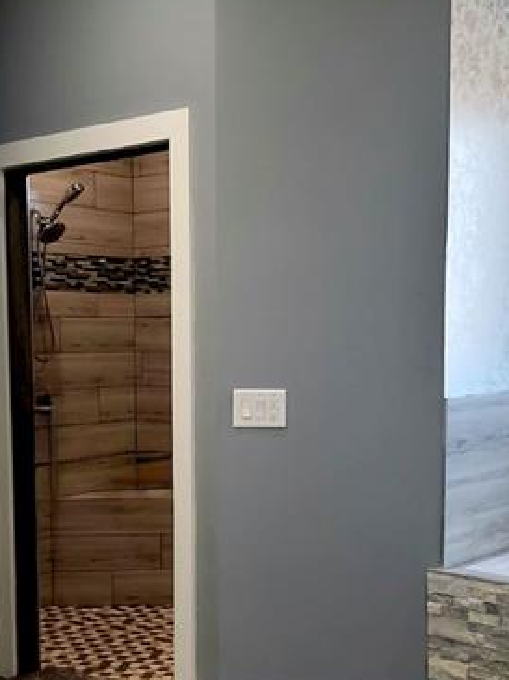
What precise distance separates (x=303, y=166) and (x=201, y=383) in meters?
0.76

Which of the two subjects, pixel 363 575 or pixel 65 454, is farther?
pixel 65 454

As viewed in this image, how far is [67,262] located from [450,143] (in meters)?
2.78

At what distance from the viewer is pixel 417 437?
10.7ft

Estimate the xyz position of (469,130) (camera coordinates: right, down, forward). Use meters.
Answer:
(0.70, -0.67, 3.40)

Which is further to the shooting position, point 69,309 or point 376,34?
point 69,309

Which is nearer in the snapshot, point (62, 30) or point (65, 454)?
point (62, 30)

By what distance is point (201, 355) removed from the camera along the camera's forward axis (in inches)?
128

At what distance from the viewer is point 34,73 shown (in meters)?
3.71

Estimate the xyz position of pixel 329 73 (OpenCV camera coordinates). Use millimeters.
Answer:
(233, -823, 3257)

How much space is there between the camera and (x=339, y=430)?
3236 mm

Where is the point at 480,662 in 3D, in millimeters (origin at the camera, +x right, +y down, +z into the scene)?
(721, 1027, 3119)

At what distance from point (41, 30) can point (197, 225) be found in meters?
1.02

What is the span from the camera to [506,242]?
363 cm

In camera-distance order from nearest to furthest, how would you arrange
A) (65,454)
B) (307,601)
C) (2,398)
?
1. (307,601)
2. (2,398)
3. (65,454)

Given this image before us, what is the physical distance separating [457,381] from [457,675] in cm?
96

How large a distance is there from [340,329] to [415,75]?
828 mm

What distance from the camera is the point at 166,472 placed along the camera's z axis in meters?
5.67

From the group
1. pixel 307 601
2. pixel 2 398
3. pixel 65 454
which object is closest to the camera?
pixel 307 601

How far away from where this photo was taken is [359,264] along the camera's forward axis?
325 centimetres

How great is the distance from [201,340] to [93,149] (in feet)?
2.61

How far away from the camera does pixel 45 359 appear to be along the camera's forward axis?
213 inches

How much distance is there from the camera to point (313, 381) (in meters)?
3.23
